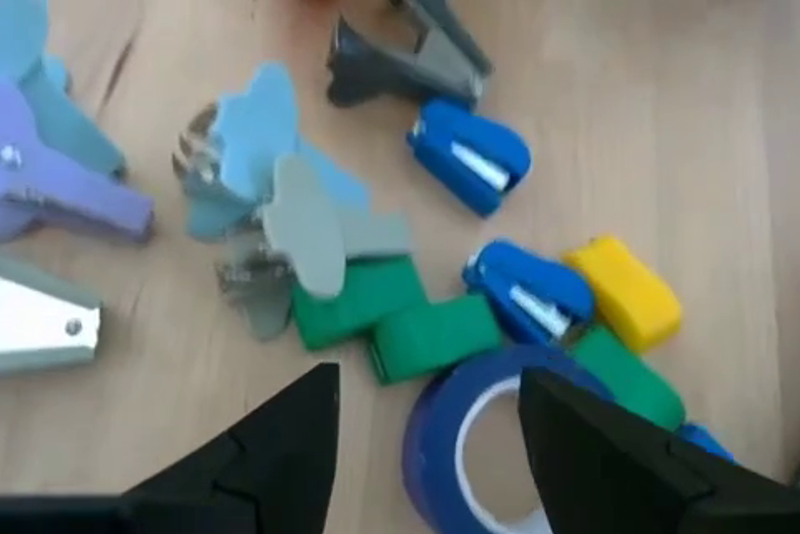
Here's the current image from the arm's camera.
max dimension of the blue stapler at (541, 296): 3.5cm
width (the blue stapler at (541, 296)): 2.5cm
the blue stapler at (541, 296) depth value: 16.3cm
